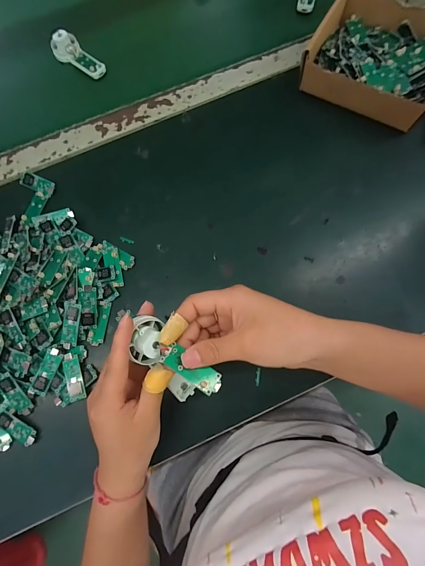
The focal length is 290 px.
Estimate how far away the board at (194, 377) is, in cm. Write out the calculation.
Edge pixels: (161, 348), (220, 388)
True size ≈ 5.6 cm
Size in pixels = √((220 - 161)² + (388 - 348)²) = 71 px
Distance from the camera = focal length × true size / size in pixels = 290 × 5.6 / 71 = 22.9 cm
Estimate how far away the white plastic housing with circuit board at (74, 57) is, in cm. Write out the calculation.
Edge pixels: (52, 34), (99, 79)
True size ≈ 9.6 cm
Size in pixels = √((99 - 52)² + (79 - 34)²) = 65 px
Distance from the camera = focal length × true size / size in pixels = 290 × 9.6 / 65 = 42.8 cm
